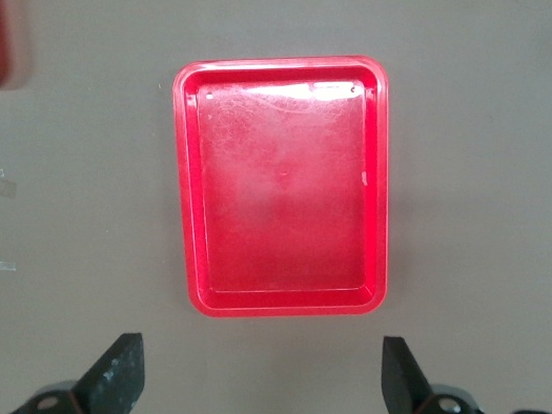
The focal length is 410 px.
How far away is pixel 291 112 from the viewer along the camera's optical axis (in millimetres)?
529

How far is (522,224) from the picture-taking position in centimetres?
53.8

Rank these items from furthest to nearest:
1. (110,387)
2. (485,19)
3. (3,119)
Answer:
(3,119) → (485,19) → (110,387)

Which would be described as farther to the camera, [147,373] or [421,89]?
[147,373]

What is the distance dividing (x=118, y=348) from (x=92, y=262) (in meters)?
0.495

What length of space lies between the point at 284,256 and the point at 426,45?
1.097 ft

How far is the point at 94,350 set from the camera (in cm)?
61.3

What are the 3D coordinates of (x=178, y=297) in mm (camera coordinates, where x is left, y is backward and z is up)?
(139, -589, -129)

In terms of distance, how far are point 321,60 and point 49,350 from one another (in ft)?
1.859

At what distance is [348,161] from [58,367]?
0.523 metres

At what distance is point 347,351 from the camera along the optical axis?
589 mm

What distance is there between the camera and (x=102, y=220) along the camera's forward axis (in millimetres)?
574

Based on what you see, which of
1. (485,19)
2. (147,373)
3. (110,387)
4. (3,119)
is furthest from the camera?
(147,373)

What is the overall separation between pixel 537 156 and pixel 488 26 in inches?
7.12

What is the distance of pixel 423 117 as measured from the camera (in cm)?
52.0

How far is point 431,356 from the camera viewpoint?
0.582 m

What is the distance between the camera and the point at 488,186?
532 millimetres

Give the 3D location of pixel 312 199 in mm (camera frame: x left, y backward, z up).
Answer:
(-50, -549, 11)

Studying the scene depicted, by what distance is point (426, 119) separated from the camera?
1.708 feet

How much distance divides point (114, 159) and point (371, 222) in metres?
0.357

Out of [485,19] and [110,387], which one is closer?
[110,387]

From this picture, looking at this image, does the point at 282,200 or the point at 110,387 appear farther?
the point at 282,200

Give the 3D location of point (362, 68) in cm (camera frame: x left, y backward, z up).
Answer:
(-10.6, -49.3, 17.1)
